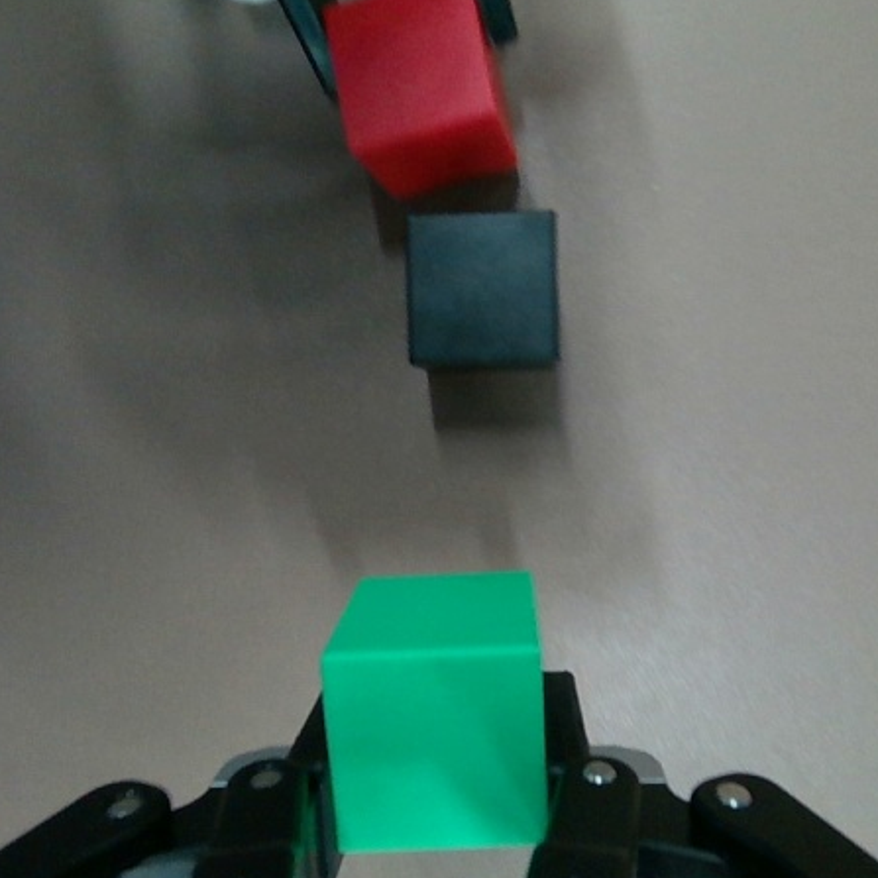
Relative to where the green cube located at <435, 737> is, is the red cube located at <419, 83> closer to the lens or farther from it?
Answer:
farther
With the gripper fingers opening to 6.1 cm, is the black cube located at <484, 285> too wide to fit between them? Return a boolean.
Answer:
false
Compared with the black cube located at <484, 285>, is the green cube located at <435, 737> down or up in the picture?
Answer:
down
